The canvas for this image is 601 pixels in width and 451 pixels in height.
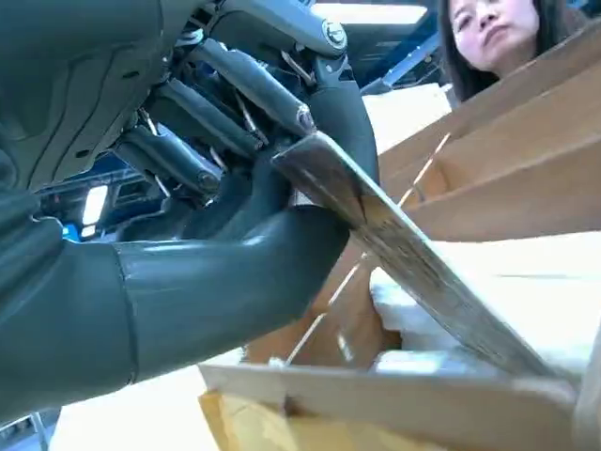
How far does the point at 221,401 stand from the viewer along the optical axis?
0.204 meters

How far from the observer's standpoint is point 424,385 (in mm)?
82

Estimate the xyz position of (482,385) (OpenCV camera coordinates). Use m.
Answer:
(0.033, 0.029, 0.070)

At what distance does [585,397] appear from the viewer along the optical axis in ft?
0.177

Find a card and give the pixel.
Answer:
(409,259)

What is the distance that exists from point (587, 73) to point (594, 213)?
67 mm

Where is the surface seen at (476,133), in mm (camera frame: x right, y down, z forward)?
(82, -43, 182)

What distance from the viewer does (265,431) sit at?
0.164 metres

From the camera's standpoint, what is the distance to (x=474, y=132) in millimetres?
183

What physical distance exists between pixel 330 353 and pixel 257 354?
0.326 ft

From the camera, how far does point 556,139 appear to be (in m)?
0.156

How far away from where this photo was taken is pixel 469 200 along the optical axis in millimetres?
141

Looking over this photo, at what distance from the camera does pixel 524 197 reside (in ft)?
0.410
